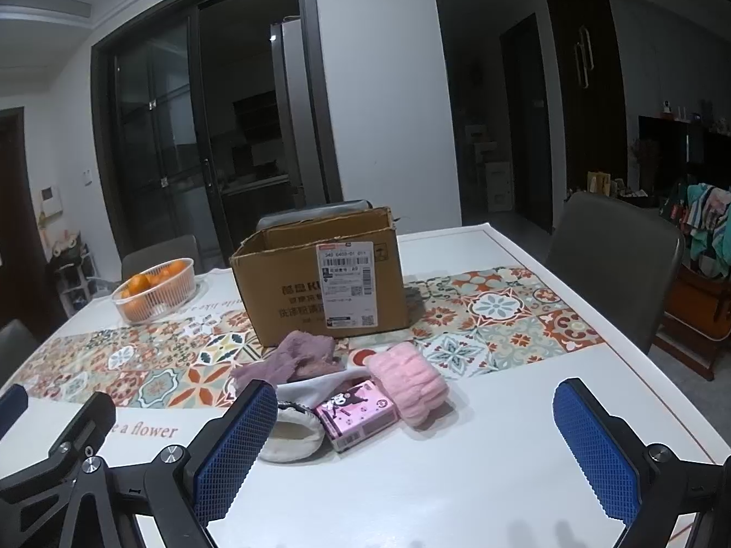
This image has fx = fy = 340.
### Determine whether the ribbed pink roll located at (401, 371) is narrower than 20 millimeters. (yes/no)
No.

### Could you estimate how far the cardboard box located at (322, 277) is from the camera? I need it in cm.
Roughly 43.4 centimeters.

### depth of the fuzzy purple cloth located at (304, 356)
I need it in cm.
Approximately 34.6 centimeters.

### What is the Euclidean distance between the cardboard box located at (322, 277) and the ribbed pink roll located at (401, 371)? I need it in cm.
About 18.5 centimeters.

